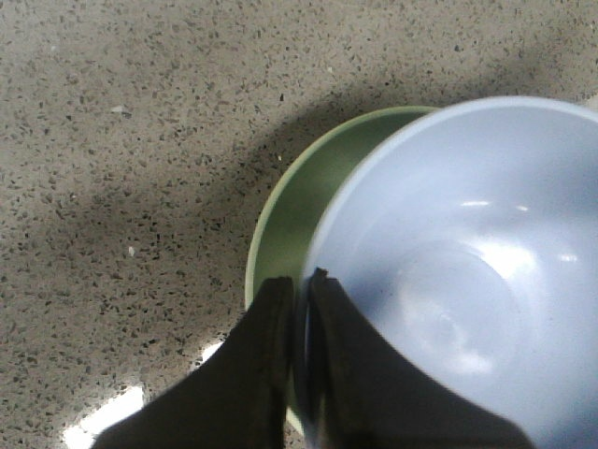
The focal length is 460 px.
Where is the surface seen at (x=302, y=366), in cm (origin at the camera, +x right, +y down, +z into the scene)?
(0.1, 3.9, 11.0)

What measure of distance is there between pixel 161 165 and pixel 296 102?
0.069 meters

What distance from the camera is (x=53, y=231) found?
0.626 feet

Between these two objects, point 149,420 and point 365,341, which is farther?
point 365,341

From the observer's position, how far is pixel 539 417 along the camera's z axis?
0.157 m

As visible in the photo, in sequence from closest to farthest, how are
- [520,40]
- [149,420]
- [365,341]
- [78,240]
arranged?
1. [149,420]
2. [365,341]
3. [78,240]
4. [520,40]

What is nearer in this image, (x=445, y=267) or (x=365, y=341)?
(x=365, y=341)

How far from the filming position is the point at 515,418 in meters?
0.158

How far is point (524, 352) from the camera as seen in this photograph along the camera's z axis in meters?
0.165

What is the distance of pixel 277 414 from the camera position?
7.5 centimetres

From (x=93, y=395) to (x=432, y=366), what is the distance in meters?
0.136

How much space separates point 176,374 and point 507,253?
14.3cm

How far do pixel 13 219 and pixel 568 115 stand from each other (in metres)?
0.203

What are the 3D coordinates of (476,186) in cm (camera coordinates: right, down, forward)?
(6.0, -0.6, 15.5)

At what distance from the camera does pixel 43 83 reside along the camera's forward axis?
19.4cm

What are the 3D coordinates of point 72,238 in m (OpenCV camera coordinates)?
(-0.095, 0.014, 0.192)

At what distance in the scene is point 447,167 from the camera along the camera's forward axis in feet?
0.479

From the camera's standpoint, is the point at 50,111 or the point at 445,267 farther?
the point at 50,111

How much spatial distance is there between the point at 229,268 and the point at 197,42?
104 millimetres

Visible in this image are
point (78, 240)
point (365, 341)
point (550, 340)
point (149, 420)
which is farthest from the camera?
point (78, 240)

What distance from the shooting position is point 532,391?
0.526ft

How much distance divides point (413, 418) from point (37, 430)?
0.598 feet

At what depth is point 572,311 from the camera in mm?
162
